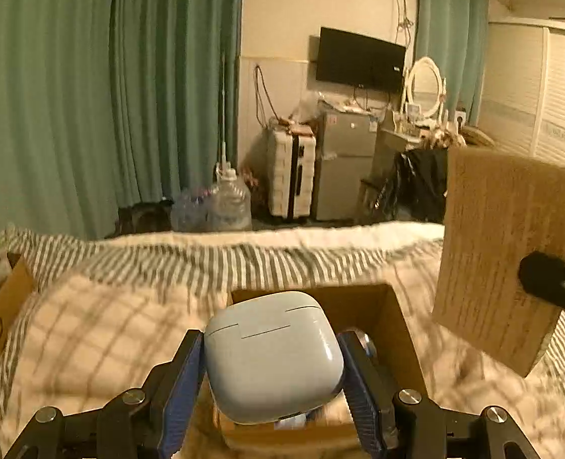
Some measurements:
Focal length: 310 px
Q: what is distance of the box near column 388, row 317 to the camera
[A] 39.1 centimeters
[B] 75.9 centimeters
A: A
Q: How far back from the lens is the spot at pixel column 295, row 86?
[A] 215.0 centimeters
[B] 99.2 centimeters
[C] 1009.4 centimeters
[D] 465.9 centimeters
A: A
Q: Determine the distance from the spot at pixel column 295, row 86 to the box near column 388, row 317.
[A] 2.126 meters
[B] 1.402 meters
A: A
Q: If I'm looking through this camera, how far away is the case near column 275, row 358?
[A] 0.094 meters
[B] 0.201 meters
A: A
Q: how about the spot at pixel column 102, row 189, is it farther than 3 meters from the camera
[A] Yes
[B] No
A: B
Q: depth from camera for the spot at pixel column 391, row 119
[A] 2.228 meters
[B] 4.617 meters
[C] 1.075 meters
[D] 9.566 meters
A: A
